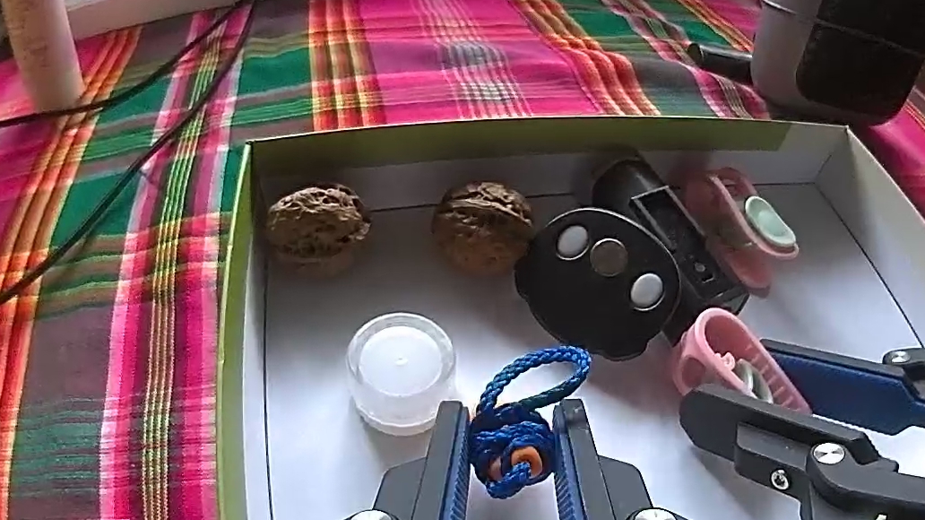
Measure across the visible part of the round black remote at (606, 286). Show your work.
Real size ≈ 4.5 cm
Edges: (531, 242), (666, 322)
Size in the image = √((666 - 531)² + (322 - 242)²) = 157 px
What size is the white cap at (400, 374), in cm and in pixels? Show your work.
Real size ≈ 3.0 cm
Edges: (399, 313), (402, 435)
Size in the image = √((402 - 399)² + (435 - 313)²) = 122 px
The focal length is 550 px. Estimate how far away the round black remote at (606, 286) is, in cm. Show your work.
Depth = focal length · real size / size in the image = 550 · 4.5 / 157 = 15.8 cm
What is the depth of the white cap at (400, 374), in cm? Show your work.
Depth = focal length · real size / size in the image = 550 · 3.0 / 122 = 13.5 cm
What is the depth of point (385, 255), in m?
0.170
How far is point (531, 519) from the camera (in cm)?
12.7
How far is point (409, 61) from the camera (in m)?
0.249
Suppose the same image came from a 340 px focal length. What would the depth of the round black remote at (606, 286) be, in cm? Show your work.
Depth = focal length · real size / size in the image = 340 · 4.5 / 157 = 9.7 cm
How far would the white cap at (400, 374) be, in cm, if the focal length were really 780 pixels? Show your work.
Depth = focal length · real size / size in the image = 780 · 3.0 / 122 = 19.2 cm
